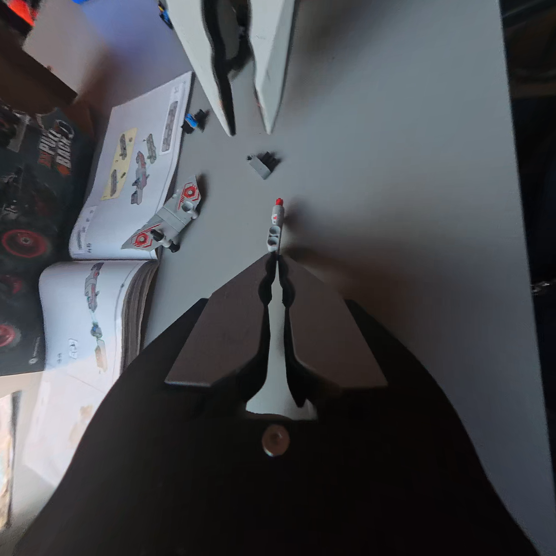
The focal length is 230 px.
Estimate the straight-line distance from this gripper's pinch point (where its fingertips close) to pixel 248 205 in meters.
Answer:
0.051

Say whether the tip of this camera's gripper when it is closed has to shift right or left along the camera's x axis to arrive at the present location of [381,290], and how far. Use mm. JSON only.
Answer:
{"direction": "right", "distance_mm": 57}

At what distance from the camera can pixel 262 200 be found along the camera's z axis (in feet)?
0.562

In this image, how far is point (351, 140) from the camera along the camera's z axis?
15.3cm

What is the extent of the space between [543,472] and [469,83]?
19.0 centimetres

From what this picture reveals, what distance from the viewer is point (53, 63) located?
0.396 m

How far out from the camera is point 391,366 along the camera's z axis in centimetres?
7.0

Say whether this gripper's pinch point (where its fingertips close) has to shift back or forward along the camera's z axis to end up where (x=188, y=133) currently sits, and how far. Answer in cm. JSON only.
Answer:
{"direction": "forward", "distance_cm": 6.6}

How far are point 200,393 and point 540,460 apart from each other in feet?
0.442

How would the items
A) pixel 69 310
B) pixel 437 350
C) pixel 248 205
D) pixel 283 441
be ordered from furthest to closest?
pixel 69 310 → pixel 248 205 → pixel 437 350 → pixel 283 441

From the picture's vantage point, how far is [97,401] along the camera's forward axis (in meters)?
0.185

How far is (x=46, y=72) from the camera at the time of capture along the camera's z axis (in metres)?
0.291

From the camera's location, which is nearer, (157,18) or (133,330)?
(133,330)

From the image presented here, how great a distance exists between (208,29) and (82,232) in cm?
21.7

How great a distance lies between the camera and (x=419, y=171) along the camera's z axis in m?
0.133

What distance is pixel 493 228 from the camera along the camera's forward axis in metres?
0.114

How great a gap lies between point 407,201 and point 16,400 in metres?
0.401

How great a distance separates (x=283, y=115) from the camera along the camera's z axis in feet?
0.589

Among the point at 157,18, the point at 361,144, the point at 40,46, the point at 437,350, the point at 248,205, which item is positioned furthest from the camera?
the point at 40,46

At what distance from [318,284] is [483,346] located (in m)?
0.081

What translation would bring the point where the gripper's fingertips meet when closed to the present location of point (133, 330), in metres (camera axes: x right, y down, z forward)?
(-0.112, 0.056, 0.029)

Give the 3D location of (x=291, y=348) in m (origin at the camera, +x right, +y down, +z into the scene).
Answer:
(0.004, 0.023, 0.075)

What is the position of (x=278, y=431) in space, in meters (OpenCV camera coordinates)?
(0.000, 0.034, 0.052)

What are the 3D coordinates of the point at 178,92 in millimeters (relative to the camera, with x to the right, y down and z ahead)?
(-101, -188, 236)

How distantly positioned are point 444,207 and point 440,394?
10.3 centimetres

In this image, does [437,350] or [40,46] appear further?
[40,46]

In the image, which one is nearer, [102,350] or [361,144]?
[361,144]
